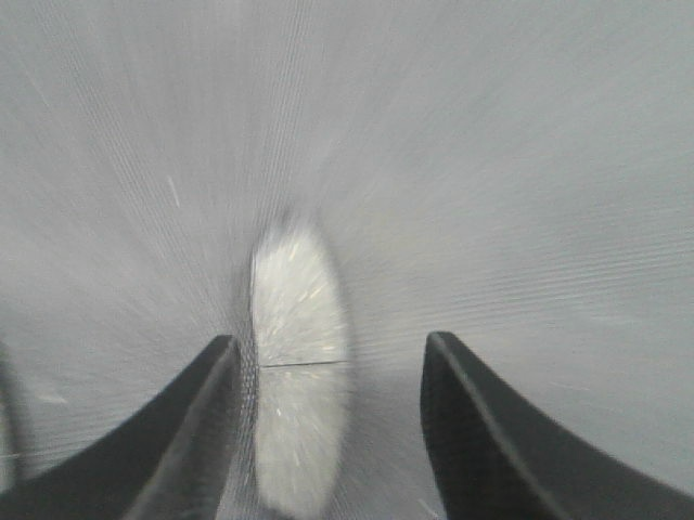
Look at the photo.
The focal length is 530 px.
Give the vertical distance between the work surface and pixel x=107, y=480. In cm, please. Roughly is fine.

14 centimeters.

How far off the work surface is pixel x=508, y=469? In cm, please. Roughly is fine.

14 centimeters.

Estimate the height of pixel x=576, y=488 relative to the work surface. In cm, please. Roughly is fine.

15 centimeters.

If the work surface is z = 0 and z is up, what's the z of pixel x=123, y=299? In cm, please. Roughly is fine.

0 centimeters.

